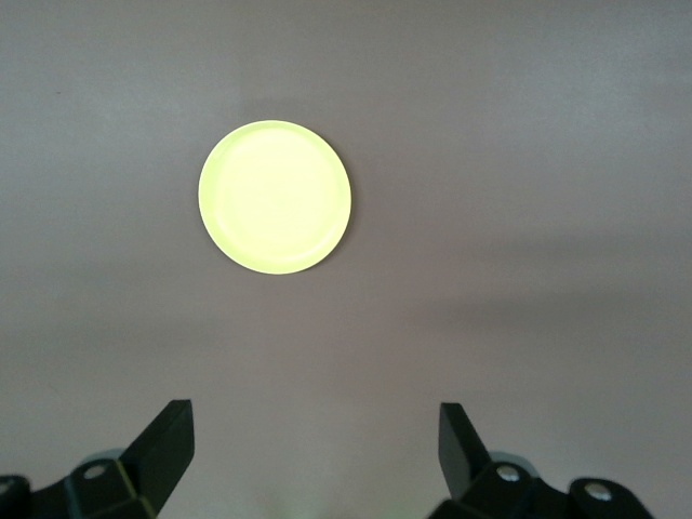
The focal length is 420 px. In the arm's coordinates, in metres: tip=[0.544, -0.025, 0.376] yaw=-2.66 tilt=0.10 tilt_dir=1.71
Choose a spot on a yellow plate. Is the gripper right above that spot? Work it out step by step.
Yellow plate: pixel (275, 189)
Where the gripper would land: (346, 246)
Offset right in the image ~ -0.086 m
Offset up in the image ~ 0.072 m
Image right, in the arm's axes = (cos(yaw), sin(yaw)) = (cos(-2.66), sin(-2.66)) = (-0.886, -0.463)
Image up, in the arm's axes = (-sin(yaw), cos(yaw)) = (0.463, -0.886)
Move = offset right * image right + offset up * image up = -0.086 * (-0.886, -0.463) + 0.072 * (0.463, -0.886) = (0.110, -0.024) m
Goal = tip + move = (0.544, -0.025) + (0.110, -0.024) = (0.654, -0.049) m
Length of the move = sqrt(0.110**2 + (-0.024)**2) = 0.113 m
Lined up (within 0.02 m)? 0.113 >= 0.02, so no
